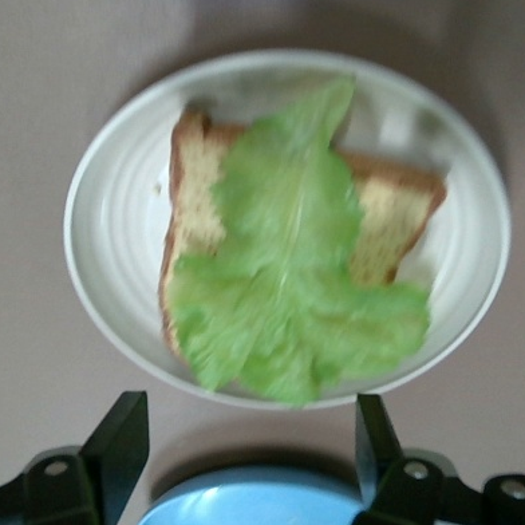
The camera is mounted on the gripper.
Depth aside, aligning with the lettuce leaf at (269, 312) needs a move of 0.3cm to the right and 1.5cm up.
Depth aside, aligning with the bread slice needs a move of 5.7cm to the right and 6.8cm up.
From the viewpoint of this photo, the lettuce leaf is 23.0cm away.
The forward distance from the fingertips along the gripper's pointing direction to the bread slice is 6.2cm.
